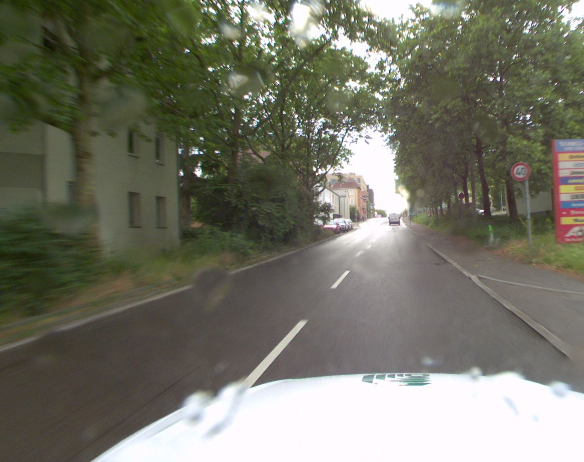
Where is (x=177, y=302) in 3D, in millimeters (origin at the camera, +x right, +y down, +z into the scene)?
(-2031, 1322, 8679)

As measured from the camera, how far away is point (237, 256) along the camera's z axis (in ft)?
48.7

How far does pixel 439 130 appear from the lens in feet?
65.8

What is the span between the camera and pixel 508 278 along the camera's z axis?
8.50 meters

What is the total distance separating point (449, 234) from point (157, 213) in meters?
18.4

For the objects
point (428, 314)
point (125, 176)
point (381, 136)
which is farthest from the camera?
point (381, 136)

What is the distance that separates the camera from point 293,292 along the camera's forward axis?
8.96 meters

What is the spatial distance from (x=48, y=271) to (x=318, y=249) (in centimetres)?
1468

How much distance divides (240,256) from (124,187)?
7728mm

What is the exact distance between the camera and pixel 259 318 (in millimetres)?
6813

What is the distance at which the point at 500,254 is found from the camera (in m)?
13.5

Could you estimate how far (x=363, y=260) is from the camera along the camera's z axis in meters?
15.1

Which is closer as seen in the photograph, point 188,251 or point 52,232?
point 52,232

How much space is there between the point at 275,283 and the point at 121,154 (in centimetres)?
1254

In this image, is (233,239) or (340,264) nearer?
(340,264)

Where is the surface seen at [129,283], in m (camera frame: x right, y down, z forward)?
(-3.09, 1.02, 9.37)

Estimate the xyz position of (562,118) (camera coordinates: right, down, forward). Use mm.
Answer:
(11488, -4739, 15384)

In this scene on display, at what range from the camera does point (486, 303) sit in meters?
6.72

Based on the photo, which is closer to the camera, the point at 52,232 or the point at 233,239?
the point at 52,232

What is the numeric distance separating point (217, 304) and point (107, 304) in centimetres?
176

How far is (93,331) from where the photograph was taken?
679 cm

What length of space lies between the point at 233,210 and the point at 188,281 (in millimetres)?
7142

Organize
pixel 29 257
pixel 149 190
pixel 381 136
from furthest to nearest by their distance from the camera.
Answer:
1. pixel 381 136
2. pixel 149 190
3. pixel 29 257
